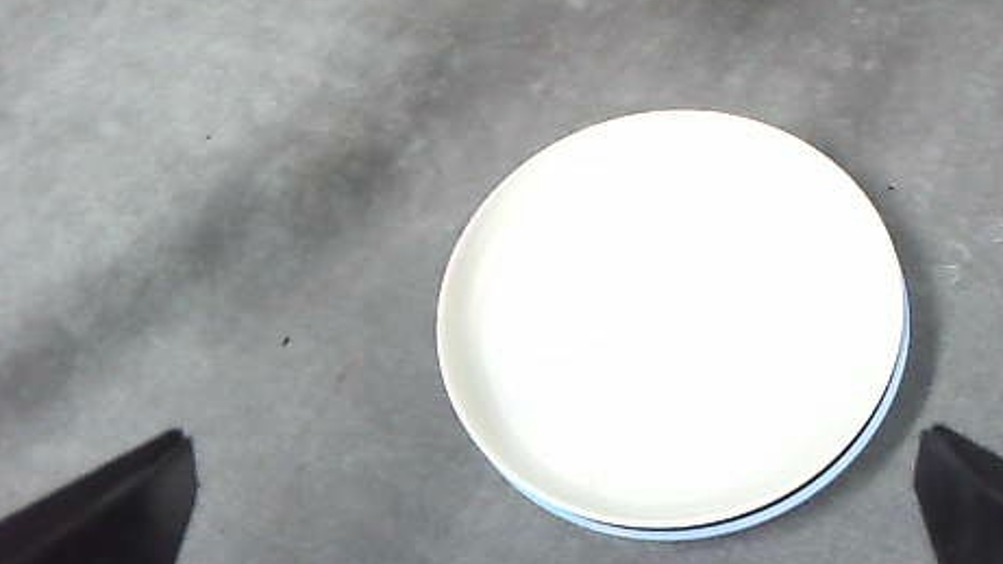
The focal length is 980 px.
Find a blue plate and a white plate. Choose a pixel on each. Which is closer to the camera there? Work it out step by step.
Blue plate: at (832, 475), depth ~ 38.2 cm
White plate: at (669, 316), depth ~ 45.2 cm
Comparison: 38.2 < 45.2
Closer: blue plate
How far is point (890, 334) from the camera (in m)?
0.400
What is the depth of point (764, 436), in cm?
40.8
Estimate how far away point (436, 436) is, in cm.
45.5
